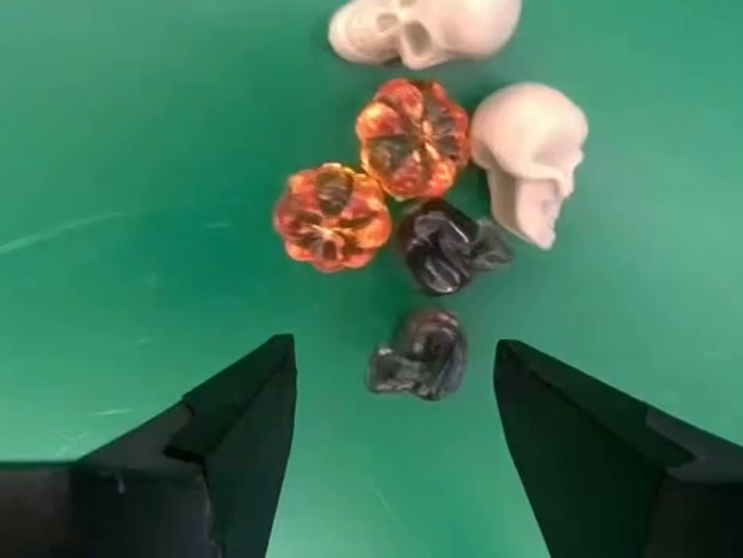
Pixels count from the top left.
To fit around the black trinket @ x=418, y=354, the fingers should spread 1.9cm.
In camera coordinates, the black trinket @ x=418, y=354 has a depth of 11.5cm.
